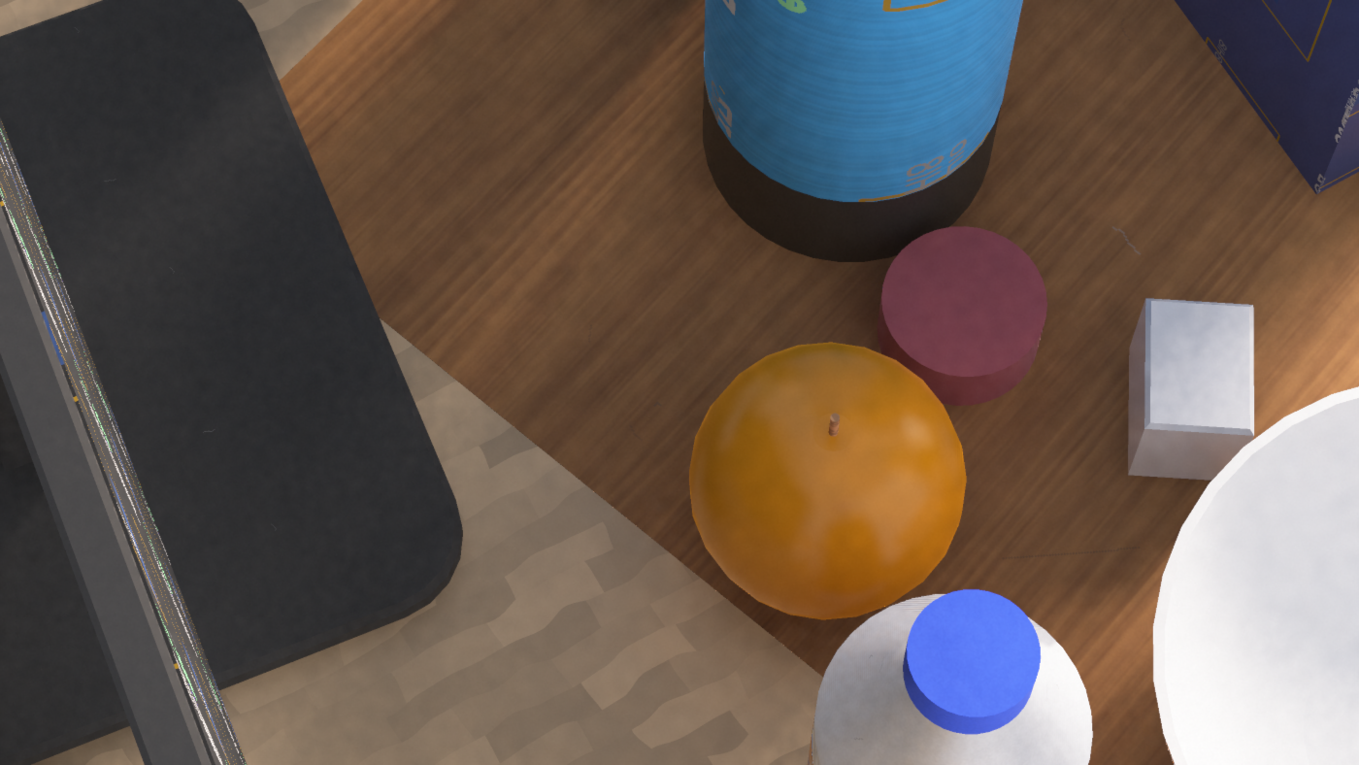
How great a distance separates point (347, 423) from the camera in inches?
35.94

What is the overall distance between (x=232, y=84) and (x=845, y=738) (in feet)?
1.061

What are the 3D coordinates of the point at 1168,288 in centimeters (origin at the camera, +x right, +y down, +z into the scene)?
(14.5, -2.8, 94.2)

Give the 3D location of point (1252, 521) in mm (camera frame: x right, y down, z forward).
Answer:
(158, 38, 874)

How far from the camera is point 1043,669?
74.0 cm

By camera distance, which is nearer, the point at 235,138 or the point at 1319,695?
the point at 1319,695

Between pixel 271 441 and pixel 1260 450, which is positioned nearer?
pixel 1260 450

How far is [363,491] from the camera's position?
0.905m

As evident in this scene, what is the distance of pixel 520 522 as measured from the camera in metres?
0.912

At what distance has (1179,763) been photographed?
0.818 m

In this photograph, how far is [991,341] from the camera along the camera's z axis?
911mm

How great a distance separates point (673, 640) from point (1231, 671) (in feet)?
0.512

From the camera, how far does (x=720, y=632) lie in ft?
2.949

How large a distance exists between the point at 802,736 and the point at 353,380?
0.544 ft

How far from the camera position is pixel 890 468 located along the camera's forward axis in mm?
846

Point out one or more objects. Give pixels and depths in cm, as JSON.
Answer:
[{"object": "bottle", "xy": [951, 689], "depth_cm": 70.5}]

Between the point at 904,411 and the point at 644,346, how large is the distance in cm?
10.8

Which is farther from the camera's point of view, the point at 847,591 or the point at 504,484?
the point at 504,484
